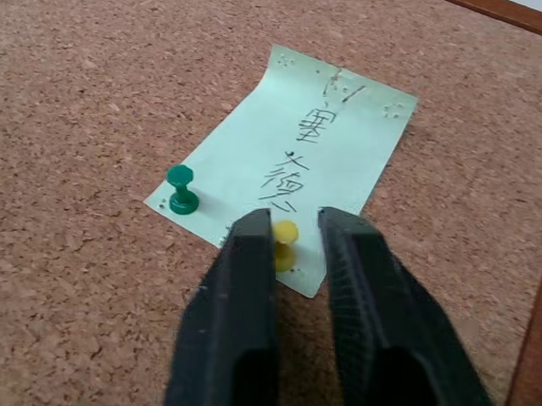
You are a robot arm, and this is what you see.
What's the spatial distance between the spot at pixel (410, 65) and the spot at pixel (249, 152) (centimetres)?
Answer:
Around 7.9 centimeters.
When you look at this picture and think about how far things are from the camera, which would you say is nearer, the green pushpin at (183, 191) or the spot at pixel (410, 65)?
Answer:
The green pushpin at (183, 191), I think.
The spot at pixel (176, 321) and the spot at pixel (265, 88): which of them is farther from the lens?
Answer:
My answer is the spot at pixel (265, 88).
Estimate depth: the spot at pixel (412, 132). (in centimetres)
Answer:
The depth is 13.7 centimeters.
